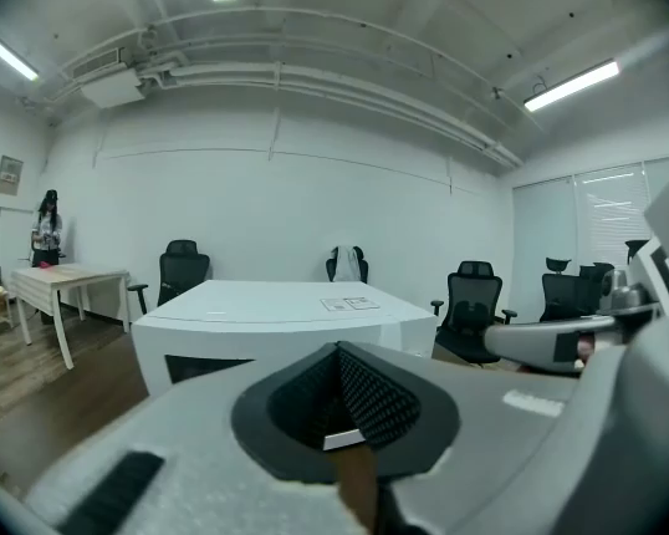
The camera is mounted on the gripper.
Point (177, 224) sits 1.6 m from the camera.
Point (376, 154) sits 2.0 m from the camera.
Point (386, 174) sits 2.0 m from the camera.
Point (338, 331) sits 0.2 m from the camera.
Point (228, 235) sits 1.7 m from the camera.
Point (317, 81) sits 1.3 m from the camera.
